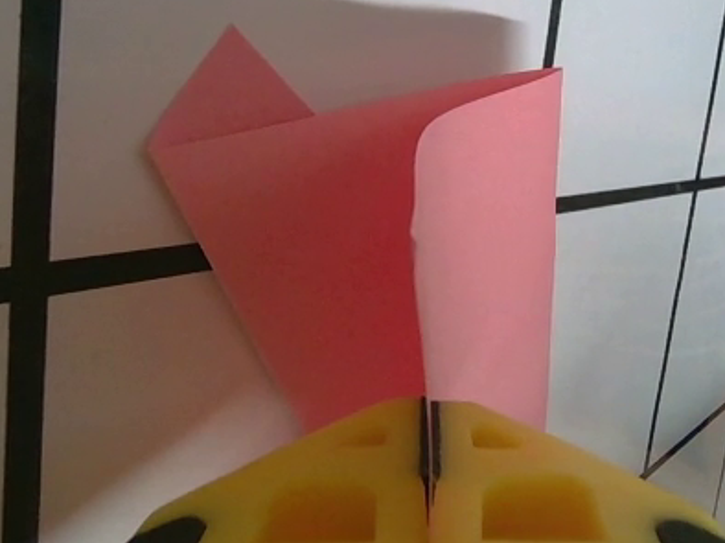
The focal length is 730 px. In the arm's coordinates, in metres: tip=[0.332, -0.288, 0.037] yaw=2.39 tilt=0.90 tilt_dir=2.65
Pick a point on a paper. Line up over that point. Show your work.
Paper: at (376, 236)
Where the gripper would land: (302, 373)
Error right in the image: about 0.015 m
Error up in the image: about 0.018 m
Image right, in the arm's axes = (cos(yaw), sin(yaw)) = (cos(2.39), sin(2.39)) = (-0.731, 0.683)
Image up, in the arm's axes = (-sin(yaw), cos(yaw)) = (-0.683, -0.731)
Move = error right * image right + error up * image up = 0.015 * (-0.731, 0.683) + 0.018 * (-0.683, -0.731) = (-0.023, -0.003) m
New position = tip + move = (0.332, -0.288) + (-0.023, -0.003) = (0.309, -0.291) m
Length of the move = sqrt((-0.023)^2 + (-0.003)^2) = 0.023 m
Lined up already (within 0.02 m)? 0.023 >= 0.02, so no
